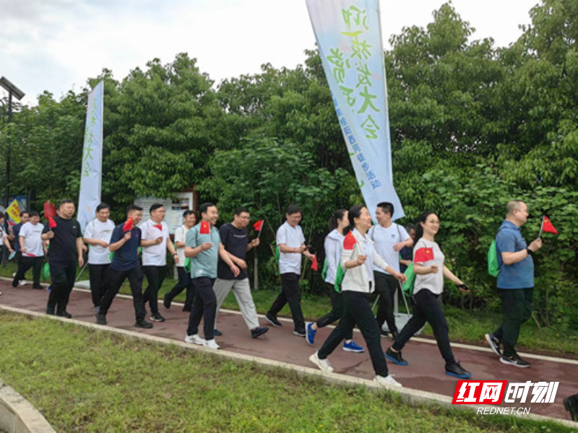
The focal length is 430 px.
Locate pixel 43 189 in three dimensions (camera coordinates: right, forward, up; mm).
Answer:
(-8655, 15250, 956)

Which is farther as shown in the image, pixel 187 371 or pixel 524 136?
pixel 524 136

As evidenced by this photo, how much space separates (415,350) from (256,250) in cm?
544

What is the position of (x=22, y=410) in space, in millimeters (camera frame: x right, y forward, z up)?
(-2183, 3543, -1590)

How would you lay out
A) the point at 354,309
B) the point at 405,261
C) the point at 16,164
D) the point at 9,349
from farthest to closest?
the point at 16,164 > the point at 405,261 > the point at 9,349 > the point at 354,309

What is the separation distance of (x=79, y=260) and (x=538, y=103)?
28.9ft

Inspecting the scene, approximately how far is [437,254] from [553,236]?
8.43 feet

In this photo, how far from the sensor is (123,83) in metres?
13.7

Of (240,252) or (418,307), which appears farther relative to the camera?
(240,252)

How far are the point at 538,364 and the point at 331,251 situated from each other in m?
2.81

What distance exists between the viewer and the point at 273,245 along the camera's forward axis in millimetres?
10133

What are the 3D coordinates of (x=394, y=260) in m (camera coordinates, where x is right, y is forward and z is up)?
(1.39, 5.73, -0.58)

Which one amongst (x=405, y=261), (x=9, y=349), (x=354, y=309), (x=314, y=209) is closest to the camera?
(x=354, y=309)

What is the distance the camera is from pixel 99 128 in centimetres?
1059

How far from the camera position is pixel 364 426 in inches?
132

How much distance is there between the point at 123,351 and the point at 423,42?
29.6 feet

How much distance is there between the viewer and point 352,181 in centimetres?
912

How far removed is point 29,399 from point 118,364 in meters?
0.97

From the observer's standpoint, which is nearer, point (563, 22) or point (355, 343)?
point (355, 343)

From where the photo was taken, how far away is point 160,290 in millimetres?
9914

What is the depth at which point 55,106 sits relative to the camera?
47.9 ft

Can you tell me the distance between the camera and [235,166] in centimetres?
972

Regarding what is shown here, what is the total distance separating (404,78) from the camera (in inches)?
386
